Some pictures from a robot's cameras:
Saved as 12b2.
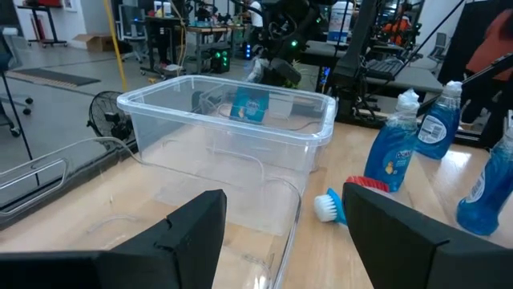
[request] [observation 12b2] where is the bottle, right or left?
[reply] right
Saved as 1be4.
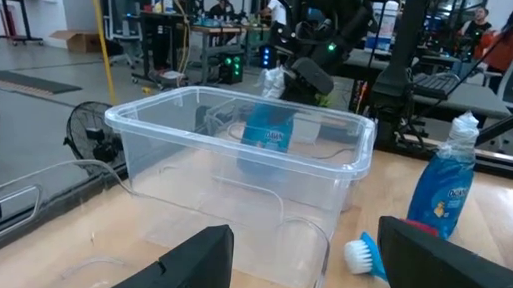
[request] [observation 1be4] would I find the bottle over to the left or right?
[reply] right
